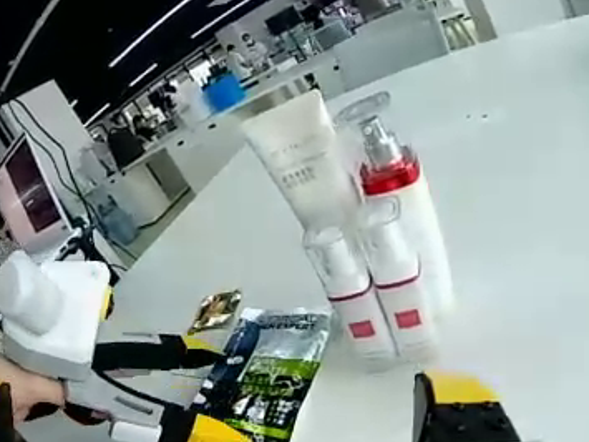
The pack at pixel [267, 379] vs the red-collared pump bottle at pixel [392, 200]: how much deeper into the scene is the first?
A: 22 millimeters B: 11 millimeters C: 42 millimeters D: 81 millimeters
D
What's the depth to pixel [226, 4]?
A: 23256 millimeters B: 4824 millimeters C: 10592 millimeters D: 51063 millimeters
B
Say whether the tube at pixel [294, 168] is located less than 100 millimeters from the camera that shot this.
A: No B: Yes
A
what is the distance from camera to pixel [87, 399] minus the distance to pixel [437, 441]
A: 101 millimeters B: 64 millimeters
A
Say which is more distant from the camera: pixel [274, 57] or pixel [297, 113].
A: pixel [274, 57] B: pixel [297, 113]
A
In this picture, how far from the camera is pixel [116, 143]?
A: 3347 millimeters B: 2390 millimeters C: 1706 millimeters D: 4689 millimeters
A
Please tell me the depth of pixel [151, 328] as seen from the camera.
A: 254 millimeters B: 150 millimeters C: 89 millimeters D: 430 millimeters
D
